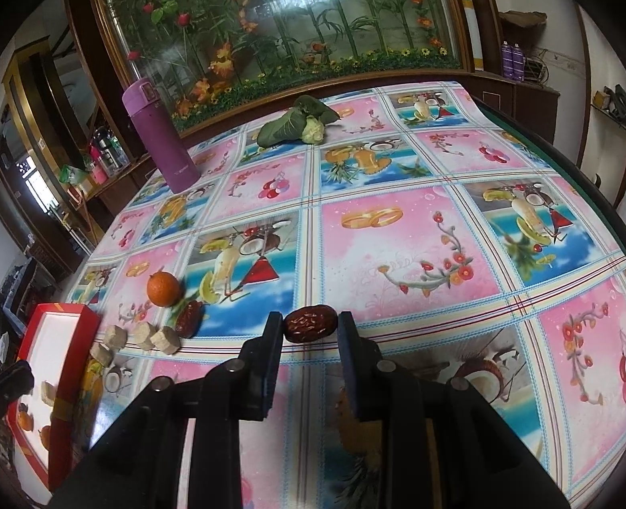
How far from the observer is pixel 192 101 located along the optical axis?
3.419ft

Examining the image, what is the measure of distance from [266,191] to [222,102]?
114.9 centimetres

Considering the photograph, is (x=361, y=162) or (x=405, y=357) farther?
(x=361, y=162)

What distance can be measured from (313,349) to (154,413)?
0.10 meters

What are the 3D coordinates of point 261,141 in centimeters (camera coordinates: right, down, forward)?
(-8.8, -19.5, 38.9)

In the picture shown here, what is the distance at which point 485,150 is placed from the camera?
0.25m

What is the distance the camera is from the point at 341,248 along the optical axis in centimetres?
19.4

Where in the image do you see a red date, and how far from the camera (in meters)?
[310, 325], 0.118 meters

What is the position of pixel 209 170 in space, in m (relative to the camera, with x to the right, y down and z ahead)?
(-0.197, -0.161, 0.424)

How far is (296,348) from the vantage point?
5.76 inches

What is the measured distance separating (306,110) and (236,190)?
16.8 centimetres

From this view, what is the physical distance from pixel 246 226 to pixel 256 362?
189 mm

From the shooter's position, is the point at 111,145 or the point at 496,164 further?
the point at 111,145

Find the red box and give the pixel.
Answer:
(57, 310)

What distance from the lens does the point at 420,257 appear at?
0.551 feet

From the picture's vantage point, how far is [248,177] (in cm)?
34.0

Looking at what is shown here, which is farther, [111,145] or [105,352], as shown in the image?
[111,145]

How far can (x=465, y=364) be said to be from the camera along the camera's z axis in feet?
0.36

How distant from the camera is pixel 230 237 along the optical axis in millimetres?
244
